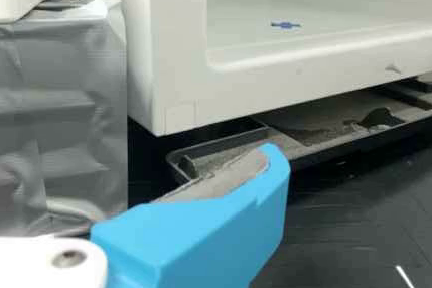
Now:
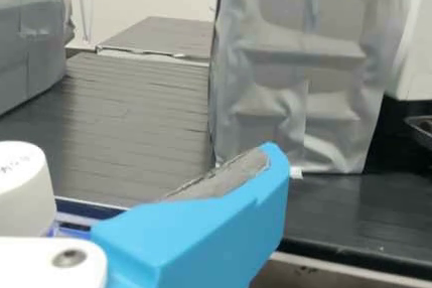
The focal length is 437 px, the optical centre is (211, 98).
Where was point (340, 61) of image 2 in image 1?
[67, 113]
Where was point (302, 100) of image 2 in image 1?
[34, 161]
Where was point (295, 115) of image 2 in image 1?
[29, 179]
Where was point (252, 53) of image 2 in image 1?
out of view
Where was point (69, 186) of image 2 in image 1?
out of view
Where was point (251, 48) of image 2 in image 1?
out of view
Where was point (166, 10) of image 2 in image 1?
hidden
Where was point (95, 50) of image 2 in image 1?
out of view
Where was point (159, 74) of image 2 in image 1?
out of view
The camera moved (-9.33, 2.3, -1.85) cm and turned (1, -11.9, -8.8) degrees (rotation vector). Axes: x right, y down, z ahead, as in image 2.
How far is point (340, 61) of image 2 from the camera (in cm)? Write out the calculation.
Match in image 1: (67, 113)
Lens distortion: small
Without the rotation = (67, 113) rotated by (-1, 11.9, 8.8) degrees = (161, 105)
Parallax in x = 161 - 340 = -179 px
Pixels from centre = 161 - 211 = -50 px
Depth = (focal length * move right - pixels from centre * move ahead) / parallax = (437 * (-9.33) - (-50) * (-1.85)) / (-179) = (-4077.21 - 92.5) / (-179) = -4169.71 / (-179) = 23.3 cm
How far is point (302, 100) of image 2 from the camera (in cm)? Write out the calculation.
Match in image 1: (34, 161)
Lens distortion: small
Without the rotation = (34, 161) rotated by (-1, 11.9, 8.8) degrees = (125, 145)
Parallax in x = 125 - 302 = -177 px
Pixels from centre = 125 - 211 = -86 px
Depth = (focal length * move right - pixels from centre * move ahead) / parallax = (437 * (-9.33) - (-86) * (-1.85)) / (-177) = (-4077.21 - 159.1) / (-177) = -4236.31 / (-177) = 23.9 cm
